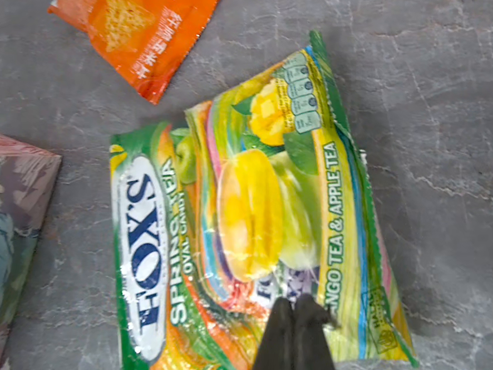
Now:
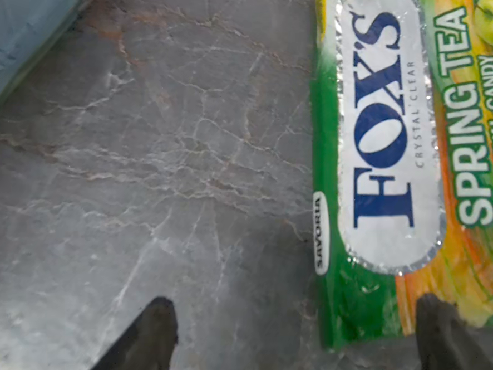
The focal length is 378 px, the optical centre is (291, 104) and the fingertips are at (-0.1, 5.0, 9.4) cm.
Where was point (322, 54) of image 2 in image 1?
[113, 221]
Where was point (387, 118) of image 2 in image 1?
[150, 252]
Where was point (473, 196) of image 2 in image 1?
[176, 303]
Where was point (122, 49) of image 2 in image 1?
[59, 242]
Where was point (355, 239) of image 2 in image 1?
[140, 342]
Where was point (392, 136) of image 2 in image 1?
[153, 264]
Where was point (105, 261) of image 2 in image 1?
out of view
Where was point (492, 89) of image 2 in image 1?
[182, 218]
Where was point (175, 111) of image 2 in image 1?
[84, 272]
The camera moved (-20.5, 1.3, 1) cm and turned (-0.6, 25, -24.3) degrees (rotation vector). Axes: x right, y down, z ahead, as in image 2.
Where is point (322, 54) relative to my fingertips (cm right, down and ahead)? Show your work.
In image 1: (113, 221)
Lens distortion: small
With the camera's turn undone = (113, 221) rotated by (0.6, -25, 24.3) degrees = (-213, 102)
Shift in x = -213 − 322 = -535 px
Pixels from centre = -213 − 291 = -504 px
Depth = (focal length × move right − pixels from centre × move ahead) ÷ shift = (378 × (-20.5) − (-504) × 1) ÷ (-535) = (-7749 − (-504)) ÷ (-535) = -7245 ÷ (-535) = 13.5 cm
Right of the camera = (x − centre x) × depth ÷ focal length = (322 − 291) × 13.5 ÷ 378 = 1.1 cm
Down from the camera = (y − centre y) × depth ÷ focal length = (54 − 104) × 13.5 ÷ 378 = -1.8 cm
From the fingertips = (right, down, depth) − fingertips = (1.1, -1.8, 13.5) − (-0.1, 5.0, 9.4) = (1.2, -6.8, 4.1) cm
Between the fingers? no
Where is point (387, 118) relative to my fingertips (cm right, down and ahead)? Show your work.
In image 1: (150, 252)
Lens distortion: small
With the camera's turn undone = (150, 252) rotated by (0.6, -25, 24.3) degrees = (-164, 162)
Shift in x = -164 − 387 = -551 px
Pixels from centre = -164 − 291 = -455 px
Depth = (focal length × move right − pixels from centre × move ahead) ÷ shift = (378 × (-20.5) − (-455) × 1) ÷ (-551) = (-7749 − (-455)) ÷ (-551) = -7294 ÷ (-551) = 13.2 cm
Right of the camera = (x − centre x) × depth ÷ focal length = (387 − 291) × 13.2 ÷ 378 = 3.4 cm
Down from the camera = (y − centre y) × depth ÷ focal length = (118 − 104) × 13.2 ÷ 378 = 0.5 cm
From the fingertips = (right, down, depth) − fingertips = (3.4, 0.5, 13.2) − (-0.1, 5.0, 9.4) = (3.5, -4.5, 3.8) cm
Between the fingers? no
